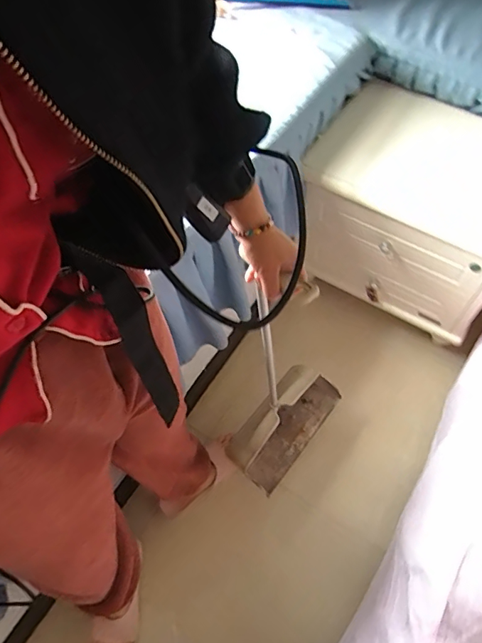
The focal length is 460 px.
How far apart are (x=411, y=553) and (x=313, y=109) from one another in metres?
0.901

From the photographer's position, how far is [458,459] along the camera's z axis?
843 millimetres

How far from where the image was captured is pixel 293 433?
1.078 meters

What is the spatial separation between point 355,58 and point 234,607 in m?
1.352

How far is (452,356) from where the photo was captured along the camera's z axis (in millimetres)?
1233

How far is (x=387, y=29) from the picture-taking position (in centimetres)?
102.9

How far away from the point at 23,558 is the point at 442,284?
0.944 meters

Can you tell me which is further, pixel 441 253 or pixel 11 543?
pixel 441 253

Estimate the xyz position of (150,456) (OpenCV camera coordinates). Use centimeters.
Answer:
(-15.8, 24.6, 85.3)

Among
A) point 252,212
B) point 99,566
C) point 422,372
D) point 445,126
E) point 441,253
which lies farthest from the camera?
point 422,372

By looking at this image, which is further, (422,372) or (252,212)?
(422,372)

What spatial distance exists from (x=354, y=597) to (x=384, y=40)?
1.298 m

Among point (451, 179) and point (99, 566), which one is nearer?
point (99, 566)

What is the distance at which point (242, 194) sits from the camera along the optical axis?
0.476m

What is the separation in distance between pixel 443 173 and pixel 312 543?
3.262 feet

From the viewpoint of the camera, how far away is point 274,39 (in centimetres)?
107.4

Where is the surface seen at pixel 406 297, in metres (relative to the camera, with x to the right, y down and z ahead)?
(0.438, -0.062, 1.160)

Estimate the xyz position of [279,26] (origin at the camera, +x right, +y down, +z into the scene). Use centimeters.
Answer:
(9.7, -69.8, 107.8)

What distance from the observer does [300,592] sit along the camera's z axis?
1105 millimetres

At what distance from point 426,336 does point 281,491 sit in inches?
23.24

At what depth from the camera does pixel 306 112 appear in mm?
960

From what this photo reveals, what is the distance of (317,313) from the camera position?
1.324 metres

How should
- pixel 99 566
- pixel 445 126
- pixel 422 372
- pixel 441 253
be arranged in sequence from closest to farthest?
pixel 99 566, pixel 441 253, pixel 445 126, pixel 422 372
